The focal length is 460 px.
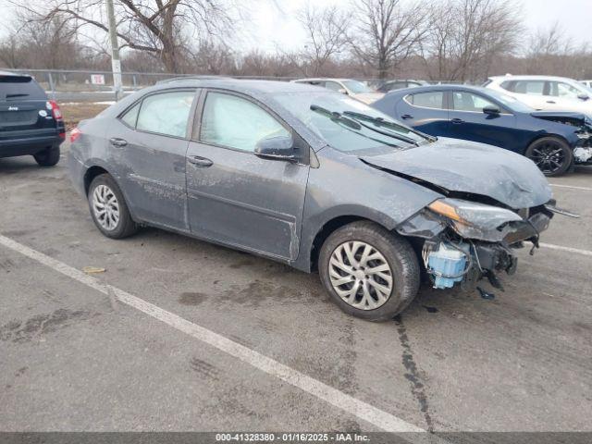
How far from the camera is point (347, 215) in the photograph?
3168mm

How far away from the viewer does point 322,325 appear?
10.6ft

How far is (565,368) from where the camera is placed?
2762 millimetres

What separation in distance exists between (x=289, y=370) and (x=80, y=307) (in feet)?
5.59

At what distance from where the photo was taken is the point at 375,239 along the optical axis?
3.08m

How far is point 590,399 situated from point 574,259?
223cm

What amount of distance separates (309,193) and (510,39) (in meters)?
34.0

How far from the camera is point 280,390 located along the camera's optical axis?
8.38 ft

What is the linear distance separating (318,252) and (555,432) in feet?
6.09

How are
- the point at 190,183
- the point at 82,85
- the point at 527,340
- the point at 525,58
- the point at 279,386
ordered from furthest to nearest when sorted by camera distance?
1. the point at 525,58
2. the point at 82,85
3. the point at 190,183
4. the point at 527,340
5. the point at 279,386

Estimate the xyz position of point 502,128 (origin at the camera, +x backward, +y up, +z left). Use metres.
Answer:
(-7.97, 1.62, -3.57)

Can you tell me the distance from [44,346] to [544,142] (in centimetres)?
801

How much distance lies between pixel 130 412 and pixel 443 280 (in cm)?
200

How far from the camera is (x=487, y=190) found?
3.11m

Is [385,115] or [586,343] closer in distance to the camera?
[586,343]

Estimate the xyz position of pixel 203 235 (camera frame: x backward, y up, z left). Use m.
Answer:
(-4.02, -0.12, 0.80)

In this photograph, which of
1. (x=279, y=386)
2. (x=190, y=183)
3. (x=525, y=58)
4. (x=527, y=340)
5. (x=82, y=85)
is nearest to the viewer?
(x=279, y=386)

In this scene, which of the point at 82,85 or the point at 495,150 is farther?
the point at 82,85

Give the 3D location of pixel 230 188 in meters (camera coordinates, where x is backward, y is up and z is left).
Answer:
(-3.66, 0.27, 0.52)

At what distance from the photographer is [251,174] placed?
11.6ft

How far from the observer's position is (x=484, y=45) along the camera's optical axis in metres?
30.9

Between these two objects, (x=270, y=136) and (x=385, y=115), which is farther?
(x=385, y=115)

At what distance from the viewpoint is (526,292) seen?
3.71 metres
